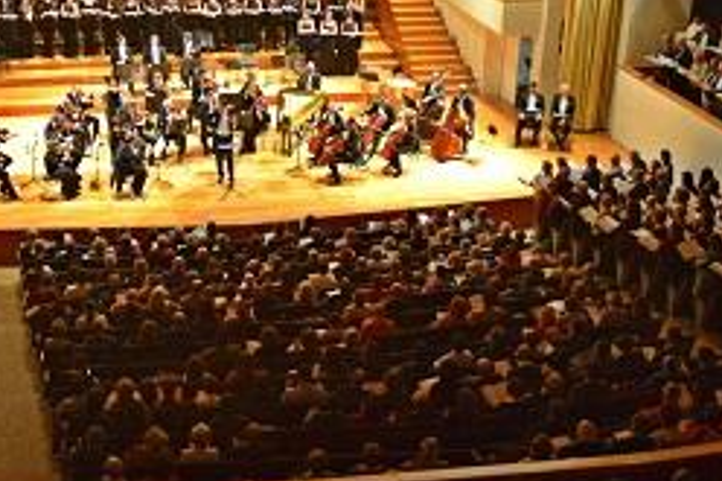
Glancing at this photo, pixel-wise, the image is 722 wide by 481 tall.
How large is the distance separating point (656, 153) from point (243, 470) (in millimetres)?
11353

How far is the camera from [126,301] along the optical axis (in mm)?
10209

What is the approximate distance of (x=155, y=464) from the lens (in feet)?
23.5

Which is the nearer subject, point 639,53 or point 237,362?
point 237,362

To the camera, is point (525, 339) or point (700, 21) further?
point (700, 21)

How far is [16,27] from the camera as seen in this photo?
1909 cm

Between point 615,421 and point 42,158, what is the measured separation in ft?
31.6

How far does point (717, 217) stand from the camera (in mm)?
13213

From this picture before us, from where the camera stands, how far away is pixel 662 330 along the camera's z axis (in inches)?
458

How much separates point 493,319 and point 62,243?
4.20 meters

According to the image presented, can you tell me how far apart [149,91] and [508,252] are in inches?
250

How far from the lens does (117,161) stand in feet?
49.5

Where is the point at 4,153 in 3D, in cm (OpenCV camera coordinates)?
(-396, -97, 1560)

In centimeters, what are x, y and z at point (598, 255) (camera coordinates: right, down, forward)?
(215, 12, 1328)

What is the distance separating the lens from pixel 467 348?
9.68 m

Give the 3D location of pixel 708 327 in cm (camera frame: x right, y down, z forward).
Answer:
(285, 71, 1206)

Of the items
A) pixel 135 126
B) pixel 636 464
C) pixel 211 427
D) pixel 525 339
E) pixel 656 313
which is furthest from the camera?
pixel 135 126

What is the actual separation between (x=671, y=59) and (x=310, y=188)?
16.1 ft

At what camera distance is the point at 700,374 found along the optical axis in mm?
9291

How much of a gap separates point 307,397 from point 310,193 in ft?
25.4

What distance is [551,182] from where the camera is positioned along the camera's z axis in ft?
46.6

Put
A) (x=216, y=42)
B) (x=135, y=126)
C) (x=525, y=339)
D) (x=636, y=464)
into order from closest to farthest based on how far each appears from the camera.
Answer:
(x=636, y=464) < (x=525, y=339) < (x=135, y=126) < (x=216, y=42)

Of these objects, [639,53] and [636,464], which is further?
[639,53]
